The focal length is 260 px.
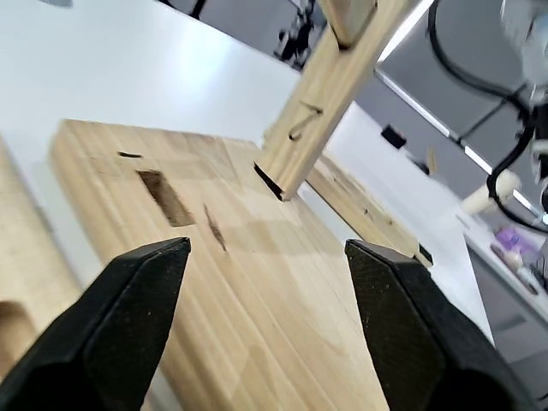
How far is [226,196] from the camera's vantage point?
0.540ft

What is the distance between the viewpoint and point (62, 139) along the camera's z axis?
123 mm

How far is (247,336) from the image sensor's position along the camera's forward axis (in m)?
0.112

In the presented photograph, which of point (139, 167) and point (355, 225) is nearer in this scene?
point (139, 167)

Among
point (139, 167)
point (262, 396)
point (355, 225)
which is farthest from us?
point (355, 225)

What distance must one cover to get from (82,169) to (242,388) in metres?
0.117

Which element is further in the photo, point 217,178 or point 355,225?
point 355,225

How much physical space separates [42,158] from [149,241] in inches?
2.93

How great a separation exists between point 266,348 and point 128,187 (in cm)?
9.8

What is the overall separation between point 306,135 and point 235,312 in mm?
138

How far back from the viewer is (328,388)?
0.117 m

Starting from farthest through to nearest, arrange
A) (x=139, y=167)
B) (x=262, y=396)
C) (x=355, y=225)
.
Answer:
(x=355, y=225), (x=139, y=167), (x=262, y=396)

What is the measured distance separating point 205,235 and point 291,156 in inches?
4.02

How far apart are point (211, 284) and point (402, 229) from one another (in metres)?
0.284

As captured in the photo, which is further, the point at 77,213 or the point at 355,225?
the point at 355,225

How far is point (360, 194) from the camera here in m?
0.321

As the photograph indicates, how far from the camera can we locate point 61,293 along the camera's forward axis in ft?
0.285

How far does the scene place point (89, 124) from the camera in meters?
0.132

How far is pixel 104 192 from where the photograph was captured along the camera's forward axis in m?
0.116

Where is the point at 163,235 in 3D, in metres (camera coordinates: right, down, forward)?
(-0.051, 0.005, 0.120)

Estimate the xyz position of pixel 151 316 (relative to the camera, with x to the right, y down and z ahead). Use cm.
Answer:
(-3.4, 2.6, 7.2)

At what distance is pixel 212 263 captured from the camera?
0.125 meters

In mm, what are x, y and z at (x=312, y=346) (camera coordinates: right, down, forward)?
(19, 60, 127)
